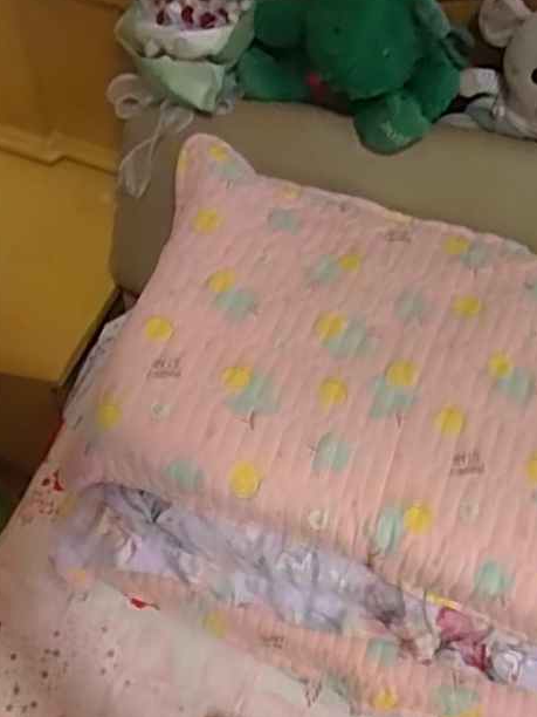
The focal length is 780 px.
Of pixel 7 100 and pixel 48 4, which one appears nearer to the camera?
pixel 48 4

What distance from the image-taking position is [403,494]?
70.0cm

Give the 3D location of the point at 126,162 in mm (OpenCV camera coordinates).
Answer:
(-179, -243, 1002)

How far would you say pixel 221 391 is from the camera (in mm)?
743

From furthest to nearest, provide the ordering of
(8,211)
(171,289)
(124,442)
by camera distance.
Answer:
(8,211) → (171,289) → (124,442)

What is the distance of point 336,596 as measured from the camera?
2.652 ft

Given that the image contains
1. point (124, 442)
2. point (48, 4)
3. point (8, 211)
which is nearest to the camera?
point (124, 442)

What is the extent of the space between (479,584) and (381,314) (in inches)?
11.38

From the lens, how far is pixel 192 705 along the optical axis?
83.2cm

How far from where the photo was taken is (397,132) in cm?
89.5

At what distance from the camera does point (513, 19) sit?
0.837 m

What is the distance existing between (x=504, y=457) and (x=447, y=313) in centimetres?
16.8

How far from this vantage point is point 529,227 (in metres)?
0.983

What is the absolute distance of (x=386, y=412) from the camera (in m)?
0.742

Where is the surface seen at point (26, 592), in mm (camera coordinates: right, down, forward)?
(-286, 277, 893)

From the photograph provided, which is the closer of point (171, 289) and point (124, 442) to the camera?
point (124, 442)

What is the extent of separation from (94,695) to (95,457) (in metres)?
0.292

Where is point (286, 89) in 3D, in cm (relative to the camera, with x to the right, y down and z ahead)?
(2.0, -31.5, 95.9)

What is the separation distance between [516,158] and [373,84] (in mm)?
202

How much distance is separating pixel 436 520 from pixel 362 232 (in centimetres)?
34.6

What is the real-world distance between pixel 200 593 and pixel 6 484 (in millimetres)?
857

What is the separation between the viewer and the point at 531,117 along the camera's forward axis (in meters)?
0.893
